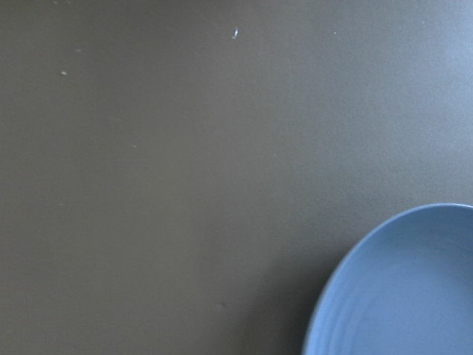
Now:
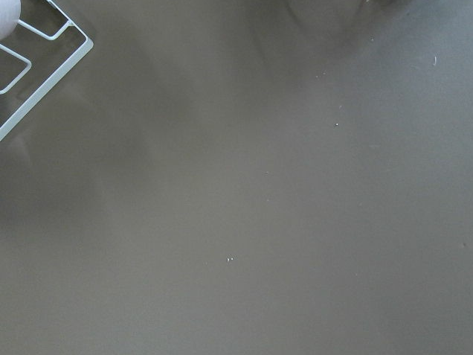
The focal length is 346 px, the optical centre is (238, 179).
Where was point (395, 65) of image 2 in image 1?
[177, 21]
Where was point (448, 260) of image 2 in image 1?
[199, 329]
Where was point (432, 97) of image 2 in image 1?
[221, 76]
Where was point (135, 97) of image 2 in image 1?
out of view
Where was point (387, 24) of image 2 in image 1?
out of view
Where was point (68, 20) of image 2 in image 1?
out of view
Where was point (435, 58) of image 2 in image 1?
[234, 30]
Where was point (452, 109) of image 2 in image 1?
[246, 99]
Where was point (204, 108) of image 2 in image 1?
out of view
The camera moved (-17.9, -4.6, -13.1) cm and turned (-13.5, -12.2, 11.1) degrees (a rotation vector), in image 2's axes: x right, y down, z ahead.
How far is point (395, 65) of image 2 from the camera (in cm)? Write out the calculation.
Same point in image 1: (177, 21)
Lens distortion: small
Corrected for the turn = (177, 21) rotated by (13.5, 12.2, -11.1) degrees = (207, -75)
Parallax in x = 207 - 395 = -188 px
Pixels from centre = 207 - 238 = -31 px
Depth = (focal length * move right - pixels from centre * move ahead) / parallax = (346 * (-17.9) - (-31) * (-13.1)) / (-188) = (-6193.4 - 406.1) / (-188) = -6599.5 / (-188) = 35.1 cm
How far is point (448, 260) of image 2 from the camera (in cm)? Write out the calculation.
Same point in image 1: (199, 329)
Lens distortion: small
Corrected for the turn = (199, 329) rotated by (13.5, 12.2, -11.1) degrees = (293, 238)
Parallax in x = 293 - 448 = -155 px
Pixels from centre = 293 - 238 = 55 px
Depth = (focal length * move right - pixels from centre * move ahead) / parallax = (346 * (-17.9) - 55 * (-13.1)) / (-155) = (-6193.4 - (-720.5)) / (-155) = -5472.9 / (-155) = 35.3 cm
